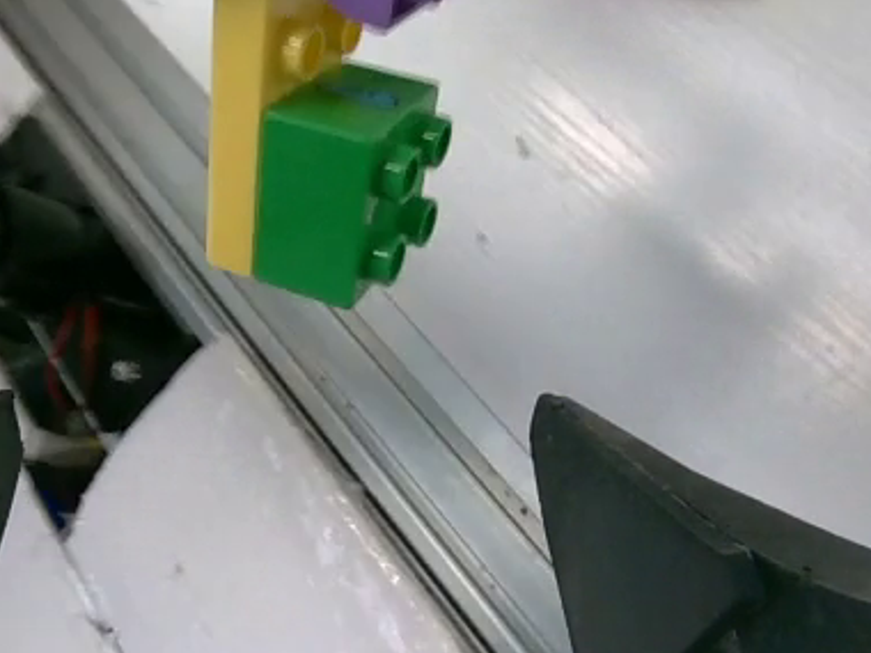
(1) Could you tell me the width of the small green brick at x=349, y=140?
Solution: Maybe 3.0 cm.
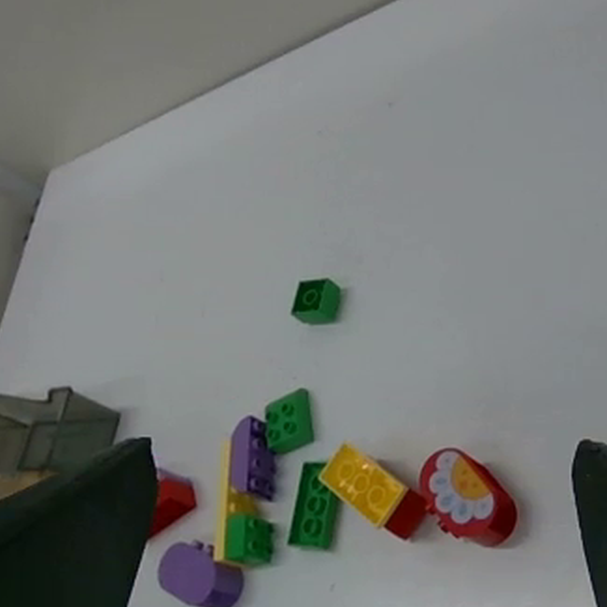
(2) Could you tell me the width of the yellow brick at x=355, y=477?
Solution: Maybe 3.2 cm.
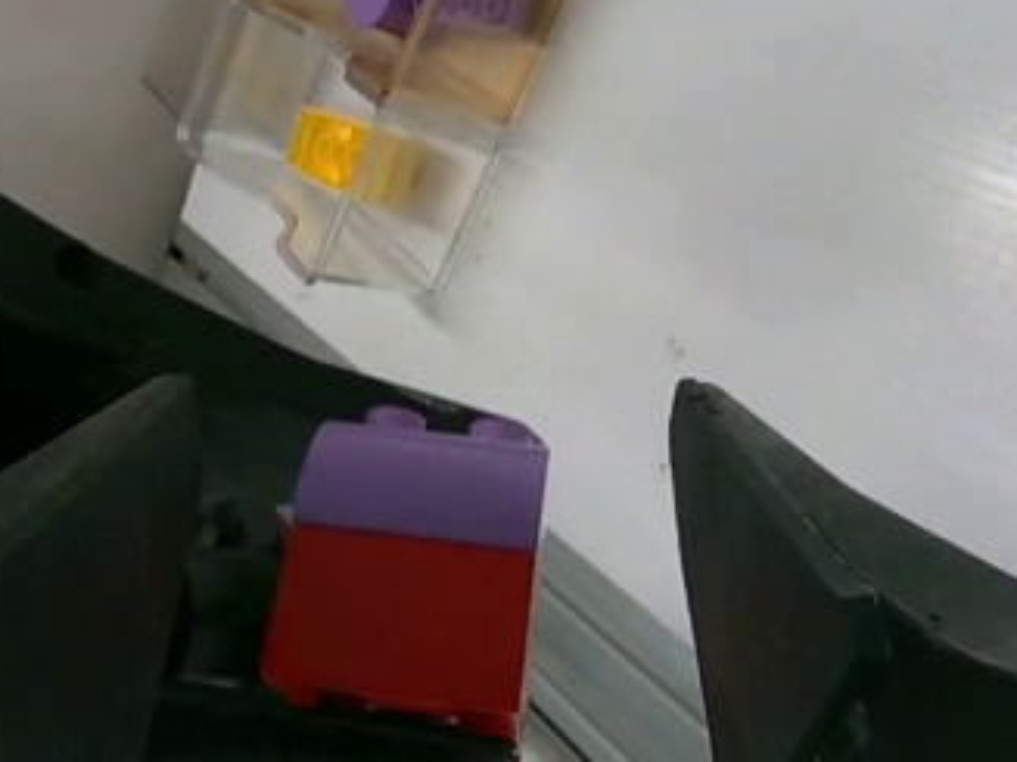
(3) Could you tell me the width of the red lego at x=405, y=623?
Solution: Maybe 2.2 cm.
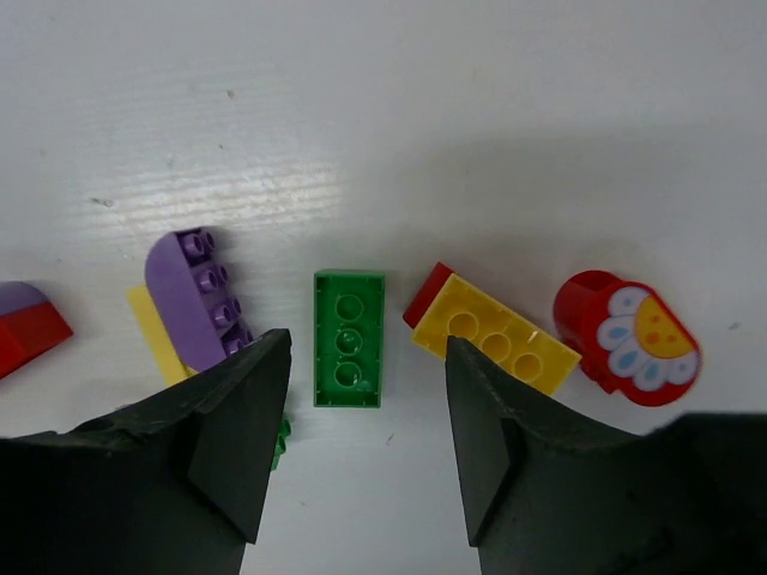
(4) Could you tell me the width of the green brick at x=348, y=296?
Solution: Maybe 3.1 cm.
